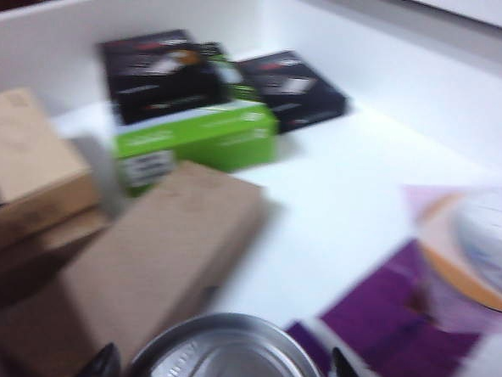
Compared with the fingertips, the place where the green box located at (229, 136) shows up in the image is higher.
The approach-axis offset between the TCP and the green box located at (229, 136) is 9.8 inches.
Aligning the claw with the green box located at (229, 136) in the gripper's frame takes 0.9 inches left and 1.7 inches down.
